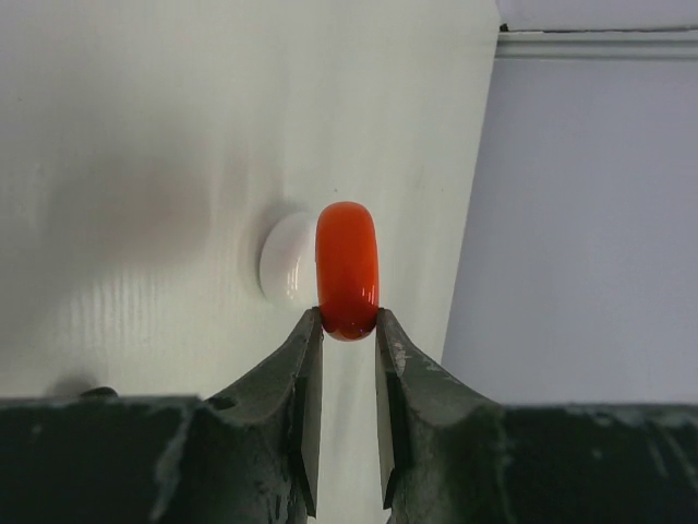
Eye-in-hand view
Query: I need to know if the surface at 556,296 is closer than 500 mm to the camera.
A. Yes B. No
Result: B
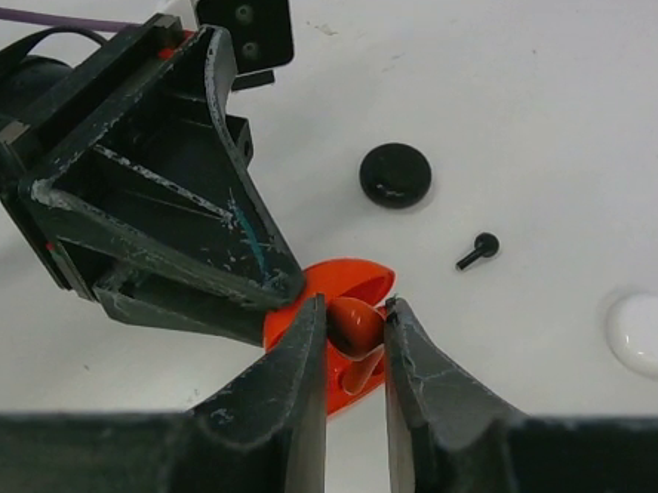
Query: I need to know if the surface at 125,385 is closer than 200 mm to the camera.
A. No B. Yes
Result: A
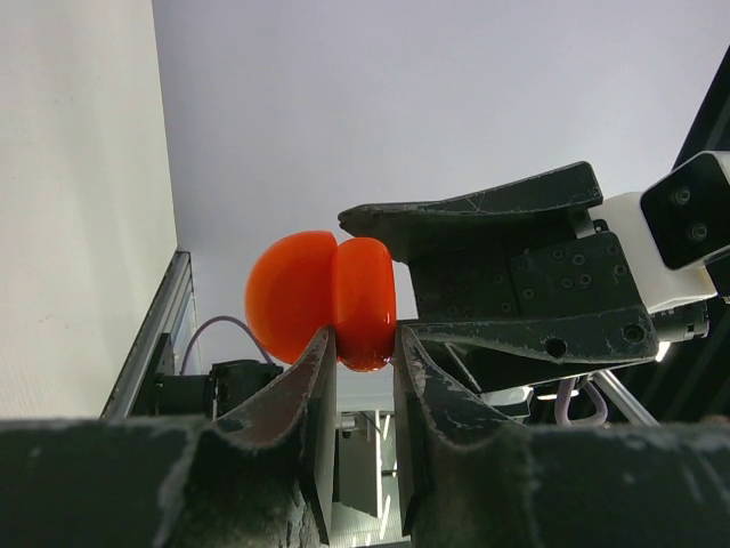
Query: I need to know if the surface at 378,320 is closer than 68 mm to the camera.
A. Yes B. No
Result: B
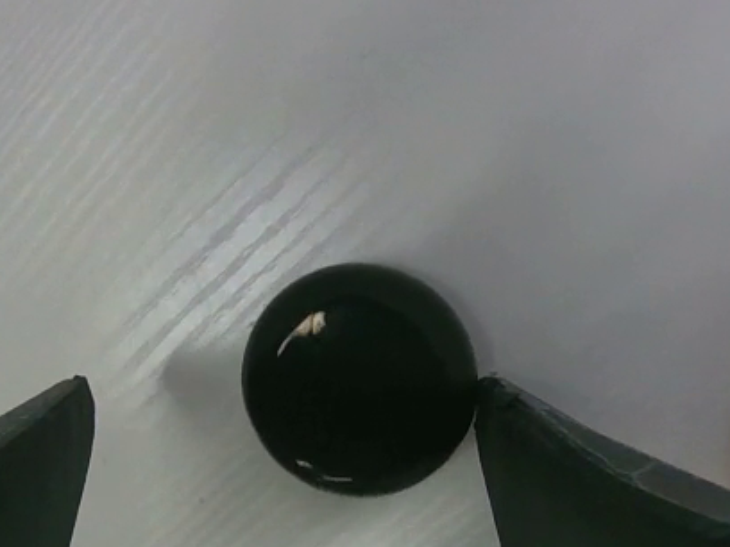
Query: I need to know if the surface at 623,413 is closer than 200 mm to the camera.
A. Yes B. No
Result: A
